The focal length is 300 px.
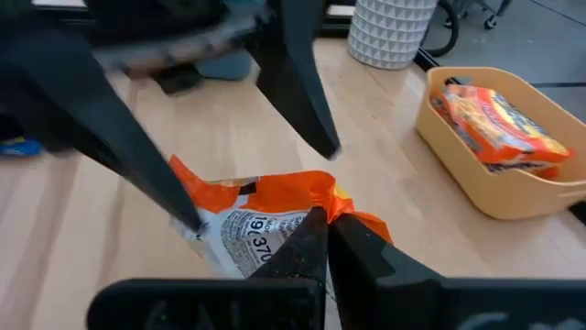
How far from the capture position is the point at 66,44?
0.302 feet

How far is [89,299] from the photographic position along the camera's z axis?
8.53 inches

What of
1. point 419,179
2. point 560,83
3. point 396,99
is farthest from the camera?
point 560,83

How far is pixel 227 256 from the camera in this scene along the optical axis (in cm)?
12.3

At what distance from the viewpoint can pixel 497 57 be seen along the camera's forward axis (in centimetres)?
278.4

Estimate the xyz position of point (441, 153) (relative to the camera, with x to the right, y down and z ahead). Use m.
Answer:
(0.180, -0.016, 0.361)

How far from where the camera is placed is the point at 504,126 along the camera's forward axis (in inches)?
12.96

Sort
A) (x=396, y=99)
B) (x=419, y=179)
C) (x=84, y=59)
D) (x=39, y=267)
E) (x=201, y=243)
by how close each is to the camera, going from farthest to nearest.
(x=396, y=99)
(x=419, y=179)
(x=39, y=267)
(x=201, y=243)
(x=84, y=59)

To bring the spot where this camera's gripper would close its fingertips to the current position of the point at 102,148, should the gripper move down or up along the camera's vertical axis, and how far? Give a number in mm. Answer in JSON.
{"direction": "up", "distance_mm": 25}

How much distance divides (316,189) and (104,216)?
0.787 ft

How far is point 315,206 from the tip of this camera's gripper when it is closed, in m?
0.006

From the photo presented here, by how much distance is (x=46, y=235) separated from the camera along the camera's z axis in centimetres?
24.5

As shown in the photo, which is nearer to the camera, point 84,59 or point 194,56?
point 84,59

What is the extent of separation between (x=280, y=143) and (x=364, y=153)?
10.5cm

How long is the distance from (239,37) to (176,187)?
0.289 feet

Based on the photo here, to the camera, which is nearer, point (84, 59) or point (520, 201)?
point (84, 59)

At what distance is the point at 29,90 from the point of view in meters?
0.095

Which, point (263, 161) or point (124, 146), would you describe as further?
point (263, 161)

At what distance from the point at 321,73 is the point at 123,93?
11.66 inches

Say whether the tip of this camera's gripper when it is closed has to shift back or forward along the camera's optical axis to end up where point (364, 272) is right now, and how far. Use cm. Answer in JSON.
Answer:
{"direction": "back", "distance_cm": 4.7}

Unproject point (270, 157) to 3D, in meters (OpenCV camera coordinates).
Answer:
(-0.027, -0.011, 0.343)

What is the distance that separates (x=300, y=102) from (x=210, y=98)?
0.296 meters

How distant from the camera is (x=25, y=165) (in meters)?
0.291

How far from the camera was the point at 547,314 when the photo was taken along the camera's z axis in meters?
0.036

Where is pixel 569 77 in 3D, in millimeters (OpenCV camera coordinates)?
(2497, -810, 2663)

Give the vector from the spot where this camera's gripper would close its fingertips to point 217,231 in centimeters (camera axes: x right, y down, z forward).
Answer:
(-4.2, 0.8, 1.4)

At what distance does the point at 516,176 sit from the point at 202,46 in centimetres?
28.6
